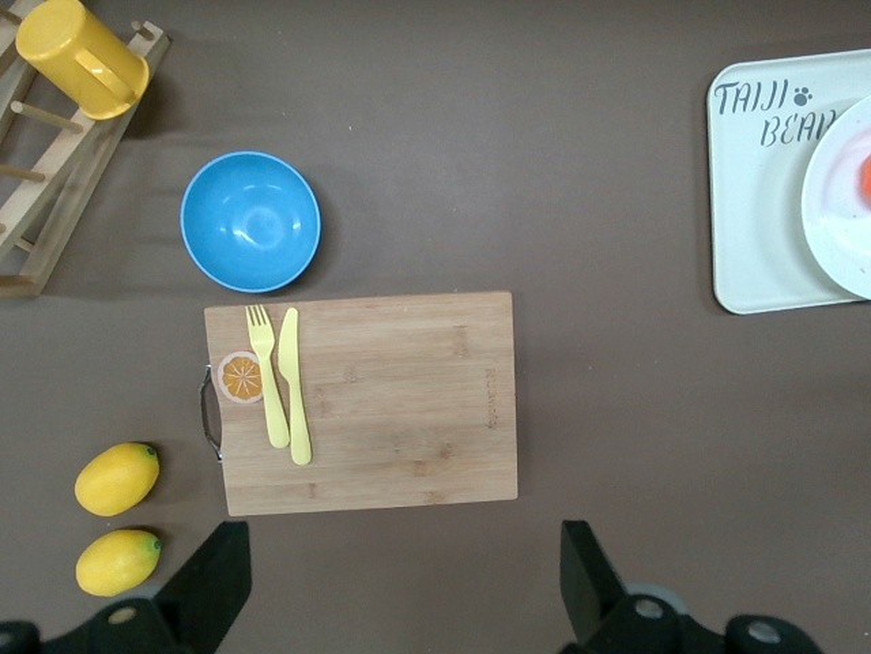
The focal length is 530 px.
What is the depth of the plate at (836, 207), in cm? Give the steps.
Actual size ≈ 17.3 cm
Edge pixels: (836, 121), (836, 282)
Apparent size = 282 − 121 = 161 px
Distance = focal length × actual size ÷ apparent size = 530 × 17.3 ÷ 161 = 57.0 cm
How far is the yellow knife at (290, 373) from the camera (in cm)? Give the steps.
Actual size ≈ 16.3 cm
Edge pixels: (285, 316), (300, 463)
Apparent size = √((300 − 285)² + (463 − 316)²) = 148 px
Distance = focal length × actual size ÷ apparent size = 530 × 16.3 ÷ 148 = 58.4 cm
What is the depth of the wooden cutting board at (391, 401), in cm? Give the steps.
Actual size ≈ 31.9 cm
Edge pixels: (221, 411), (513, 395)
Apparent size = √((513 − 221)² + (411 − 395)²) = 292 px
Distance = focal length × actual size ÷ apparent size = 530 × 31.9 ÷ 292 = 57.9 cm
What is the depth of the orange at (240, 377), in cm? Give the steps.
Actual size ≈ 5.5 cm
Edge pixels: (240, 352), (240, 402)
Apparent size = 402 − 352 = 50 px
Distance = focal length × actual size ÷ apparent size = 530 × 5.5 ÷ 50 = 58.3 cm
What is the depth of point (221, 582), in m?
0.131
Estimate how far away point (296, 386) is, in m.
0.570
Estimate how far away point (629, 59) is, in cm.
55.3
